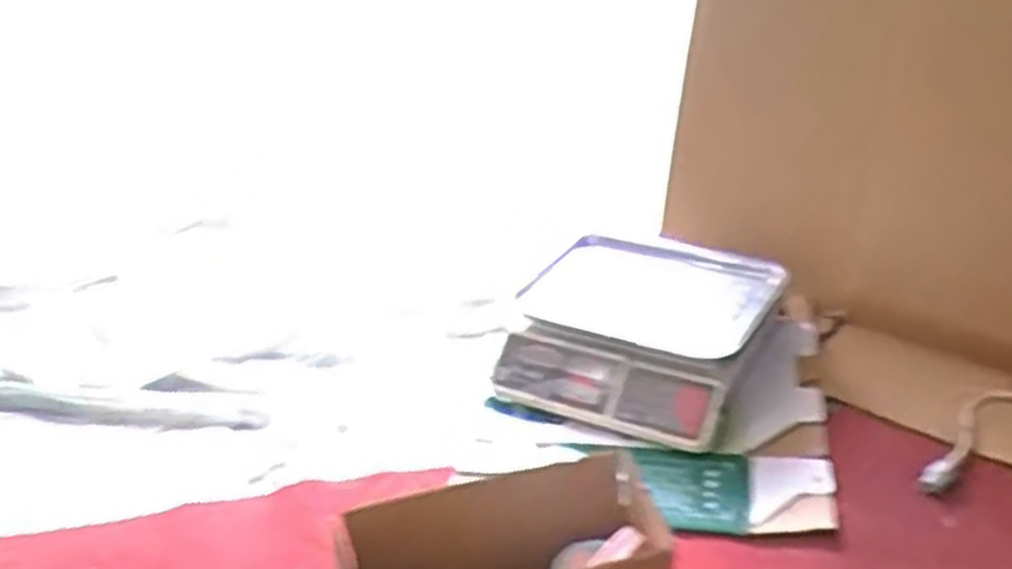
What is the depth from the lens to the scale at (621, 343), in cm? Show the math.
Edges: (514, 296), (750, 361)
Actual size parallel to the image plane ~ 35.2 cm
Apparent size = sqrt((750 - 514)**2 + (361 - 296)**2) = 245 px
Focal length ~ 950 px
Depth = focal length * actual size / apparent size = 950 * 35.2 / 245 = 136.5 cm
